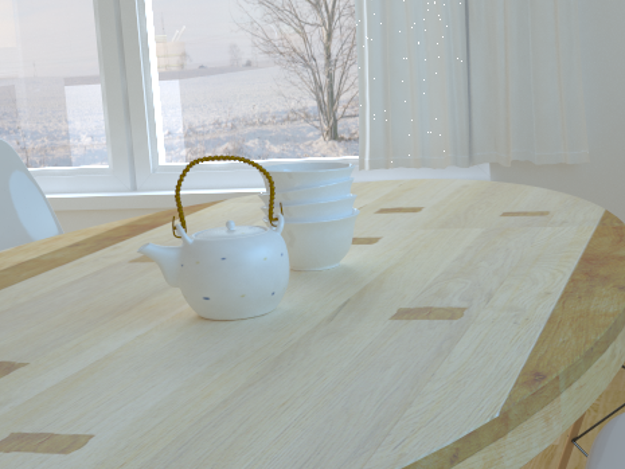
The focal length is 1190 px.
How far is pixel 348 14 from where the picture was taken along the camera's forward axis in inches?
163

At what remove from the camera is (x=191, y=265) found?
154cm

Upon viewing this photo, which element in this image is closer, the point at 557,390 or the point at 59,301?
the point at 557,390

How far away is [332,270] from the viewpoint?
1.82m

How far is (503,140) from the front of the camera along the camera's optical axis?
12.7 feet

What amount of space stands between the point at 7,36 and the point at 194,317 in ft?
10.8

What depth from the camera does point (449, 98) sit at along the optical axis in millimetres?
3847

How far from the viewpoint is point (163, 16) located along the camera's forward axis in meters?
4.37

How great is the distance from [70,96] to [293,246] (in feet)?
9.63

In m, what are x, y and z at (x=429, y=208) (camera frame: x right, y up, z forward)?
(0.23, 0.05, 2.35)

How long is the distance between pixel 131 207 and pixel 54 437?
3286 mm

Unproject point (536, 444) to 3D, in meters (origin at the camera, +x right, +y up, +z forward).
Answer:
(0.22, -0.21, 1.17)

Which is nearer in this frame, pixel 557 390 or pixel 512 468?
pixel 512 468

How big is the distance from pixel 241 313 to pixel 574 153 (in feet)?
8.11

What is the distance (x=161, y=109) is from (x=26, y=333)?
293cm

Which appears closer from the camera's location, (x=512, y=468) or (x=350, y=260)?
(x=512, y=468)

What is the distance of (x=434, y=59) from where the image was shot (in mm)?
3867

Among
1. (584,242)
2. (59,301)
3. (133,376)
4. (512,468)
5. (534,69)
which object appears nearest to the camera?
(512,468)

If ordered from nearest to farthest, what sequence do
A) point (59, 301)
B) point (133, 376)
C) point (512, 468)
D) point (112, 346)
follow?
point (512, 468) < point (133, 376) < point (112, 346) < point (59, 301)

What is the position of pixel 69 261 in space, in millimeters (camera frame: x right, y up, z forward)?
(-415, -45, 2084)

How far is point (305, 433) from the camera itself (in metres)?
1.10

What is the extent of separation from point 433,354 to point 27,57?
3.57m

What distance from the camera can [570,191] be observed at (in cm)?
392
